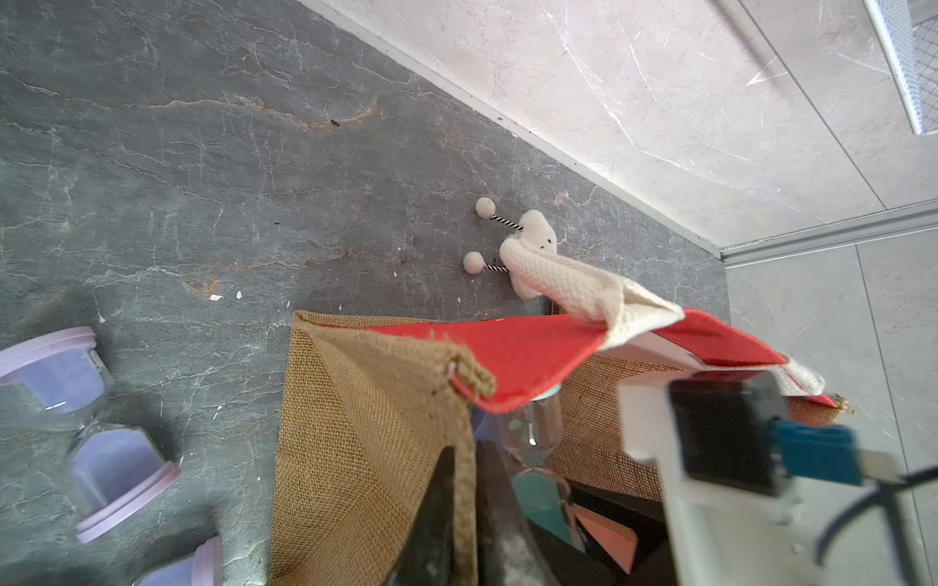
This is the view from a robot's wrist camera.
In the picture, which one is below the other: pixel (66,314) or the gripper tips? the gripper tips
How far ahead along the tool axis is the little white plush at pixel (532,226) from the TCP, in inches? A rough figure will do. about 11 in
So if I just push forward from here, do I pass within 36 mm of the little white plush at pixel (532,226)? nope
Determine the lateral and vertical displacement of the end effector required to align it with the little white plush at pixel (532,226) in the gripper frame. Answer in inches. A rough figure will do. 3 in to the right, then 1 in down
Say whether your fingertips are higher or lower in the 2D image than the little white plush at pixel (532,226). lower
